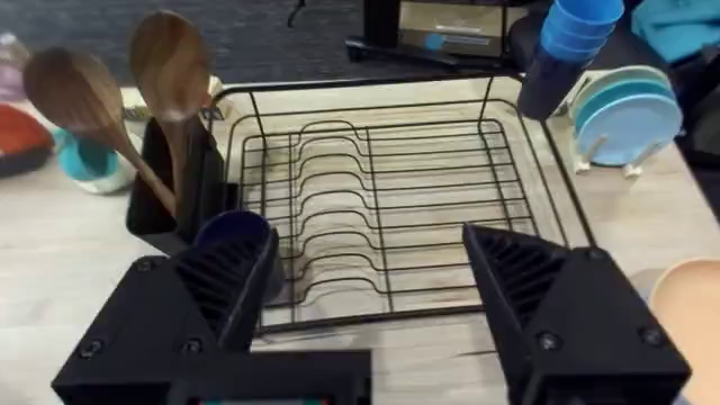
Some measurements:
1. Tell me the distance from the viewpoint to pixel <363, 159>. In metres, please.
It's roughly 0.583 m from the lens.
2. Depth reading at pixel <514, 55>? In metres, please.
It's roughly 1.411 m from the lens.
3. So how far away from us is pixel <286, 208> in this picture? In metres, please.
Somewhere near 0.543 m.
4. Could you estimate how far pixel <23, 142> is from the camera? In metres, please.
Pixel <23, 142> sits about 0.548 m away.
